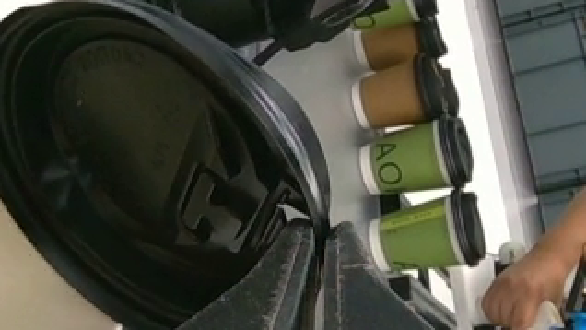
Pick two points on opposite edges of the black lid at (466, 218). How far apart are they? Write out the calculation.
Physical size ≈ 7.9 cm
Endpoints: (461, 193), (476, 263)
Size in pixels = sqrt((476 - 461)^2 + (263 - 193)^2) = 72 px
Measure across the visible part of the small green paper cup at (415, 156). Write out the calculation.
Physical size ≈ 7.5 cm
Endpoints: (413, 127), (419, 191)
Size in pixels = sqrt((419 - 413)^2 + (191 - 127)^2) = 64 px
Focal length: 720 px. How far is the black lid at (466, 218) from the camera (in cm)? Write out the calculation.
Depth = focal length * physical size / size in pixels = 720 * 7.9 / 72 = 79.0 cm
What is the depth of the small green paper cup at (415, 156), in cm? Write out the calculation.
Depth = focal length * physical size / size in pixels = 720 * 7.5 / 64 = 84.4 cm
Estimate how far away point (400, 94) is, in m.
0.873
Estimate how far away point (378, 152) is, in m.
0.861
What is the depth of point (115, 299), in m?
0.168
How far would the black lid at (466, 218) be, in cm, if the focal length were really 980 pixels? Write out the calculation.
Depth = focal length * physical size / size in pixels = 980 * 7.9 / 72 = 107.5 cm
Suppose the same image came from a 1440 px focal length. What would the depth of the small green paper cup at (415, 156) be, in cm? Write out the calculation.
Depth = focal length * physical size / size in pixels = 1440 * 7.5 / 64 = 168.8 cm
